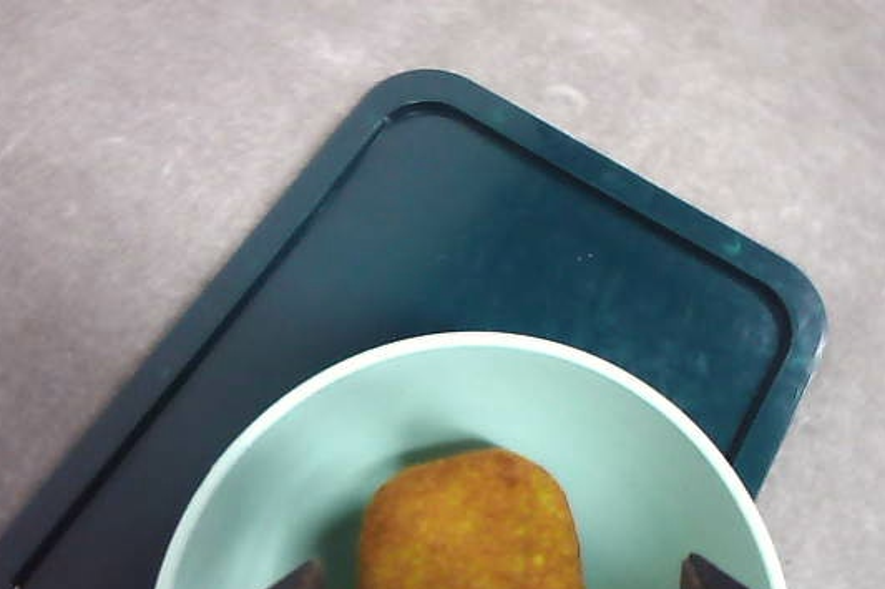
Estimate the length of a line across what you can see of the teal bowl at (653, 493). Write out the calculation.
Actual span: about 11.8 cm
Edge pixels: (163, 564), (777, 564)
Apparent span = 777 - 163 = 614 px
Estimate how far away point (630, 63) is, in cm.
26.9
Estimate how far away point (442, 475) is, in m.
0.172
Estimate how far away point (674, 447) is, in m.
0.164
